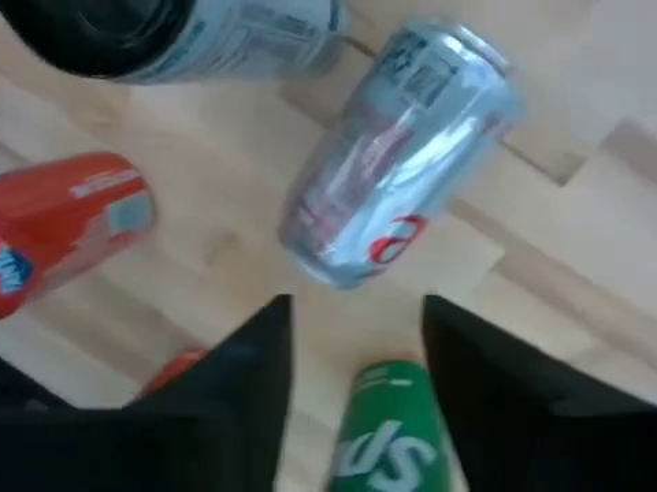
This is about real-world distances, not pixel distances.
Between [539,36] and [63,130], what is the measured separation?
0.285m

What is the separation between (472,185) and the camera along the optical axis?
0.241 m

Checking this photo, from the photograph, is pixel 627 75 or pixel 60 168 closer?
pixel 627 75

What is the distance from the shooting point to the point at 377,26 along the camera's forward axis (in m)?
0.223

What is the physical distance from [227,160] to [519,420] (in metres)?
0.235

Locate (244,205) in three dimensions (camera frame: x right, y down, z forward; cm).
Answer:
(-5.2, -2.5, 27.6)

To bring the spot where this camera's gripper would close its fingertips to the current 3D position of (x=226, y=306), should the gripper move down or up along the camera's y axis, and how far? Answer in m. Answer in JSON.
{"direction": "down", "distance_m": 0.024}

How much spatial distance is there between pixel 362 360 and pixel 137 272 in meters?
0.169

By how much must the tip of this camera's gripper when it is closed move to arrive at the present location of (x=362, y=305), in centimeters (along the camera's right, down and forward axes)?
(1.1, 2.0, 17.4)

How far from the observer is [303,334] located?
0.301 m

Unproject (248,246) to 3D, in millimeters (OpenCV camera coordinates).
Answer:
(-52, 0, 286)

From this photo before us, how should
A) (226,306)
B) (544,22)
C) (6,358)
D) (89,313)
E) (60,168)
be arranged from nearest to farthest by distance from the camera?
(544,22) < (60,168) < (226,306) < (89,313) < (6,358)

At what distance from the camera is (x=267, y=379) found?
0.237 ft

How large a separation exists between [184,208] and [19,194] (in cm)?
9.6

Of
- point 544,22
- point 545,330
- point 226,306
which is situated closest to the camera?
point 544,22

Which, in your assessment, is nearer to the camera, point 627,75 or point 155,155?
point 627,75

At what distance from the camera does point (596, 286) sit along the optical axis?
9.64 inches

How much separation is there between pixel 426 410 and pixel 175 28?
22.9 cm

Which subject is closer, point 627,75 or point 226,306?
point 627,75

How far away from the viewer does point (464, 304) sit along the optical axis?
26.7cm

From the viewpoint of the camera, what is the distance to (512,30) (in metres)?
0.211

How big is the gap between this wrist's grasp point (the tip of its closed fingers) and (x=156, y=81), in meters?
0.079

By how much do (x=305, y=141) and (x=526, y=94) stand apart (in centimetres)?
11.7

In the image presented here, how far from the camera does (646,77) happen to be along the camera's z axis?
20.5 cm

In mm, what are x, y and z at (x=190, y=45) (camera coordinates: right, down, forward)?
(-31, -45, 100)

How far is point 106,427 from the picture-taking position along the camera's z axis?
0.113 ft

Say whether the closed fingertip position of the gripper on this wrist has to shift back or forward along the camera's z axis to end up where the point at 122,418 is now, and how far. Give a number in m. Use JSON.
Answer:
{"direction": "back", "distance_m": 0.074}
